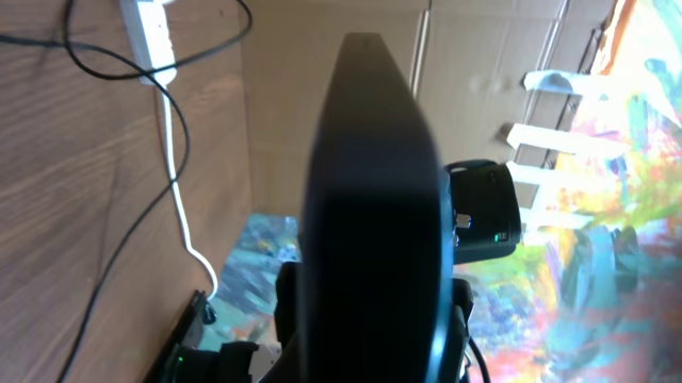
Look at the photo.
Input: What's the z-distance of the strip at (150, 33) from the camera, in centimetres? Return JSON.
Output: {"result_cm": 43.6}
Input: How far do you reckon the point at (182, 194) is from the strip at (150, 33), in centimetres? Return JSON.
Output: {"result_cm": 26.9}
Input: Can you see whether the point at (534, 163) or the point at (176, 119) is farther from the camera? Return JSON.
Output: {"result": "point at (534, 163)"}
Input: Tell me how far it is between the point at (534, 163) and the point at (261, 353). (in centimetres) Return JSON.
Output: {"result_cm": 85.2}
